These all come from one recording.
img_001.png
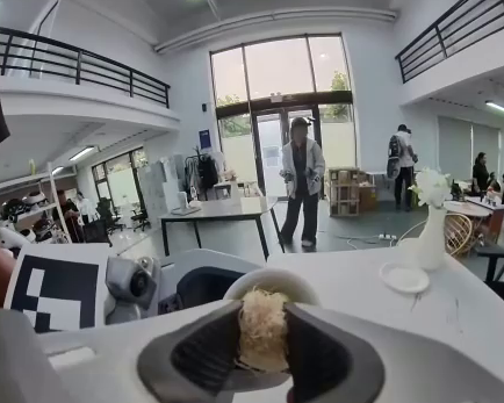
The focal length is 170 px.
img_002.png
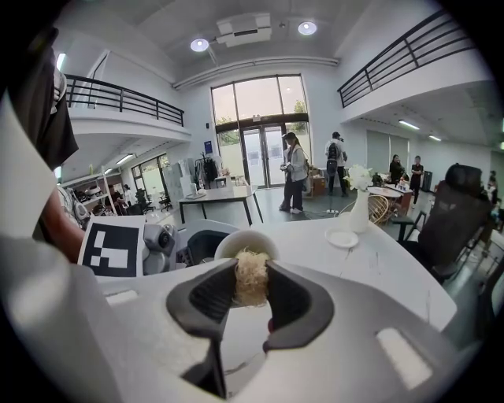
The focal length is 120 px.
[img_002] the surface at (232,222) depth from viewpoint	2.48 m
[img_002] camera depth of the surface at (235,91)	3.50 m
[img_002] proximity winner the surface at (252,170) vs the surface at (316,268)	the surface at (316,268)
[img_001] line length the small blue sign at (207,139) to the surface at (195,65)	2.13 m
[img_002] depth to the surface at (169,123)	2.90 m
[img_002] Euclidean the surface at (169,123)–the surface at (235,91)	2.70 m
